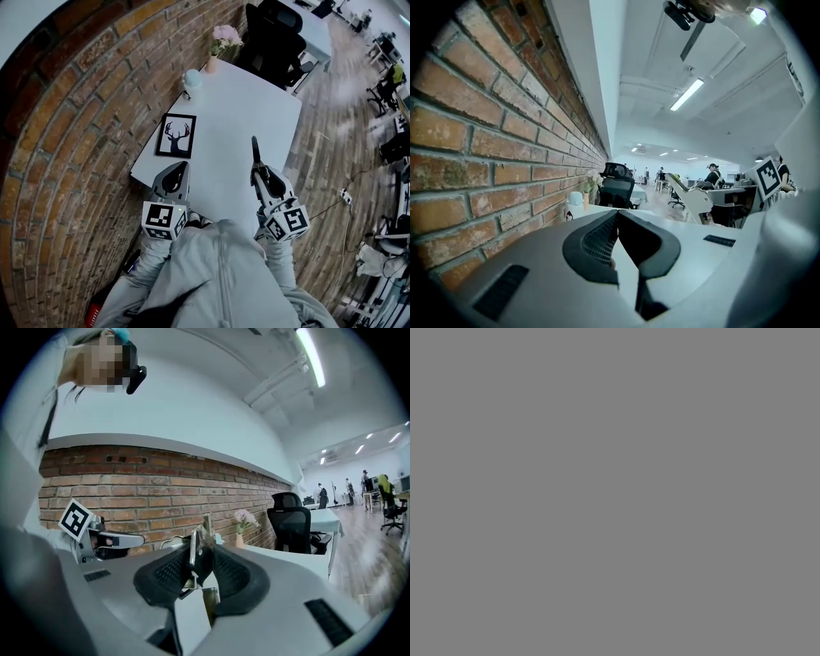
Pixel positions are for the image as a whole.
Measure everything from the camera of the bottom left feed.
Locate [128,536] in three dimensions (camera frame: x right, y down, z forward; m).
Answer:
(-0.170, 0.094, 0.171)

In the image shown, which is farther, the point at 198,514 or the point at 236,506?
the point at 236,506

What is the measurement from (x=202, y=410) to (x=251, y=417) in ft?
3.31

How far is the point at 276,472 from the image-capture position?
112.9 cm

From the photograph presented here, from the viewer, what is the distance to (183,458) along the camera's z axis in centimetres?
58.5

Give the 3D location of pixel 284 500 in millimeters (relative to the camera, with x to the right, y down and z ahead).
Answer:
(725, 58, 741)

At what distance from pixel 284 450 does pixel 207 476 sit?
256.2cm

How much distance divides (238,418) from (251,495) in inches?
32.91

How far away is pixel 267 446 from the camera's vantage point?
1.13 metres

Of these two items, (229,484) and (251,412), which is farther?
(251,412)

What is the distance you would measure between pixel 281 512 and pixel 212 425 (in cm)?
93.2

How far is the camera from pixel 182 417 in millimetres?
474

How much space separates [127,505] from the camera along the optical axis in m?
0.39

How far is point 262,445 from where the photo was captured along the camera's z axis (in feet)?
3.38

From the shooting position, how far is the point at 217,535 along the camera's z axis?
51.1cm

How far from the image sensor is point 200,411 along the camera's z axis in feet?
1.86

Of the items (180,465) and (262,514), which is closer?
(180,465)
